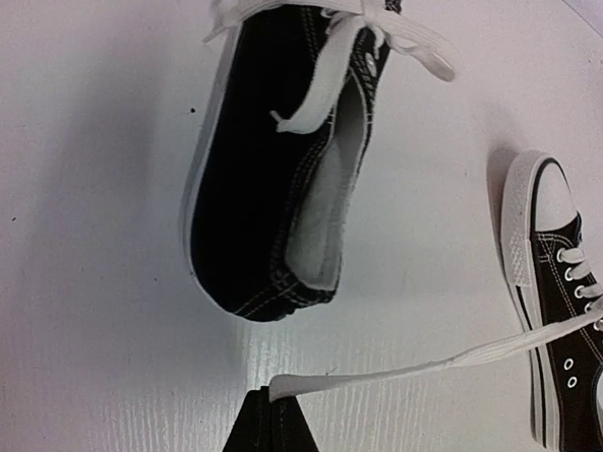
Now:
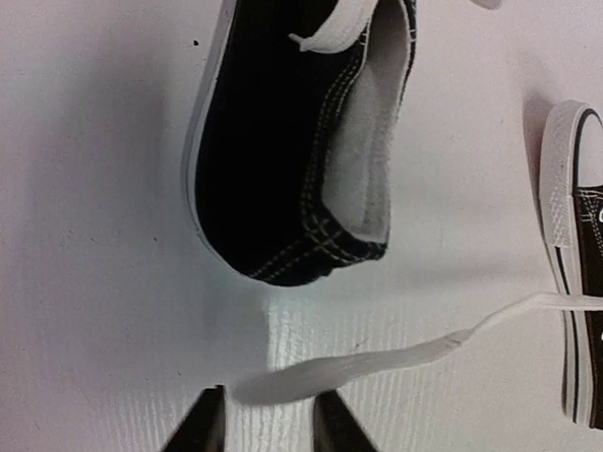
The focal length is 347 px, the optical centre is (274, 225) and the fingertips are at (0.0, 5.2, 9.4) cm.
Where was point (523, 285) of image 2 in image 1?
[486, 324]
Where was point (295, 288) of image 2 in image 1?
[268, 323]
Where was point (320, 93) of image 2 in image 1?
[293, 166]
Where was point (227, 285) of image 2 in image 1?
[214, 319]
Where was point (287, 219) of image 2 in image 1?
[259, 272]
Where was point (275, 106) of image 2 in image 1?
[254, 176]
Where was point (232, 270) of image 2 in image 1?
[218, 307]
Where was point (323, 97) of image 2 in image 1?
[295, 169]
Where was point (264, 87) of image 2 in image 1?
[247, 161]
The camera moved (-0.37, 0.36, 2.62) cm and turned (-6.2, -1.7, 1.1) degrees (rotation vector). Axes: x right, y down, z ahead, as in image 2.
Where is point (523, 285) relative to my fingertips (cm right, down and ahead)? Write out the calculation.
In image 1: (486, 324)
Lens distortion: too large to triangulate
Depth by eye: about 17.0 cm
Right of the camera: about 15.0 cm
Down from the camera: about 3.6 cm
Offset = (right, down, depth) - fingertips = (15.0, 3.6, 17.0) - (0.0, 5.2, 9.4) = (15.0, -1.6, 7.6) cm
Between the fingers? no
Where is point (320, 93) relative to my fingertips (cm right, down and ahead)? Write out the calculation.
In image 1: (293, 166)
Lens distortion: too large to triangulate
Depth by eye: about 9.4 cm
Right of the camera: about 1.3 cm
Down from the camera: about -3.8 cm
Offset = (right, down, depth) - fingertips = (1.3, -3.8, 9.4) - (0.0, 5.2, 9.4) = (1.3, -9.0, 0.0) cm
Between the fingers? no
